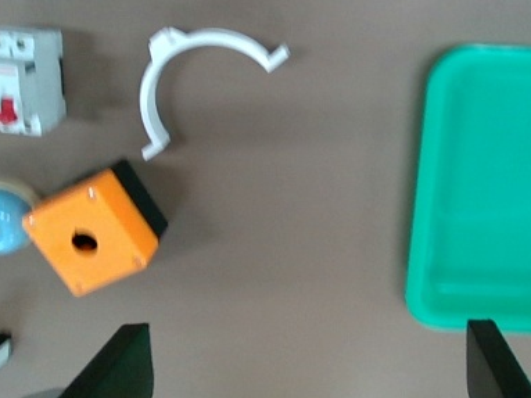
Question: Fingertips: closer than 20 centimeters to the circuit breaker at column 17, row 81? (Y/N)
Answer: N.

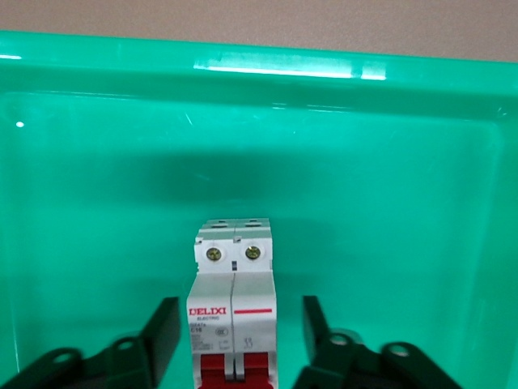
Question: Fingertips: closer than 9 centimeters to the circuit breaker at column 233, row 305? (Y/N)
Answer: Y.

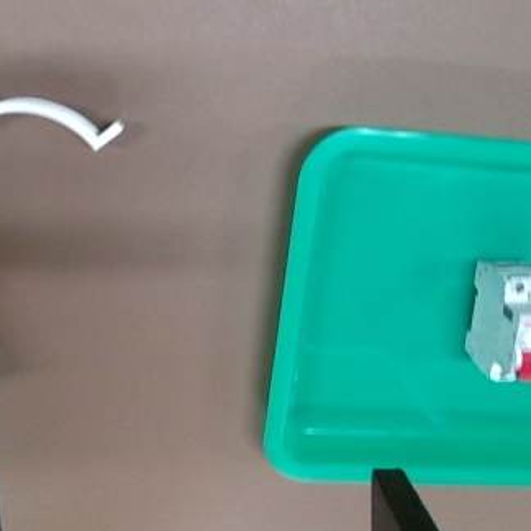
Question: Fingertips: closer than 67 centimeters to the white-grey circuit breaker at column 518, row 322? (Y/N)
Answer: Y.

